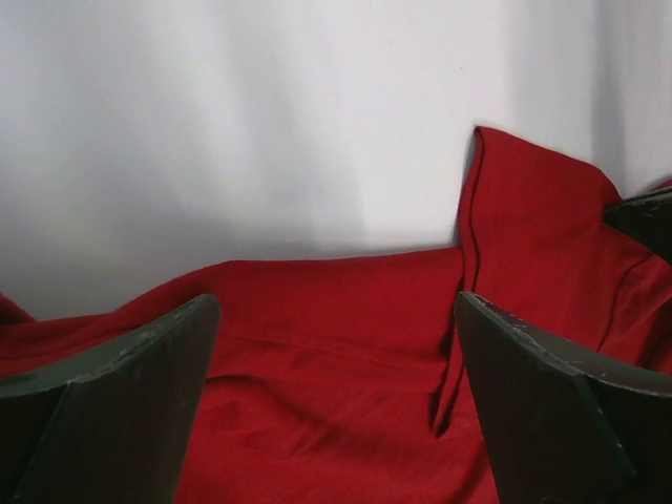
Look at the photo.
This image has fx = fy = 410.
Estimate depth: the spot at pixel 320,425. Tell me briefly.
About 8.1 inches.
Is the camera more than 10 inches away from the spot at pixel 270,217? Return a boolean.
False
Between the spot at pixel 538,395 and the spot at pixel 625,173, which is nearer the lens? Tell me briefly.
the spot at pixel 538,395
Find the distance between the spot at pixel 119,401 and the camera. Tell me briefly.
Looks like 3.3 inches.
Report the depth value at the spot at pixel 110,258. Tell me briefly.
The depth is 6.1 inches.
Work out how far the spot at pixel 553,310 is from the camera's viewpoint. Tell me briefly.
Its depth is about 11.3 inches.
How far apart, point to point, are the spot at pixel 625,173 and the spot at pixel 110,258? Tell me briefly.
Close to 13.2 inches.
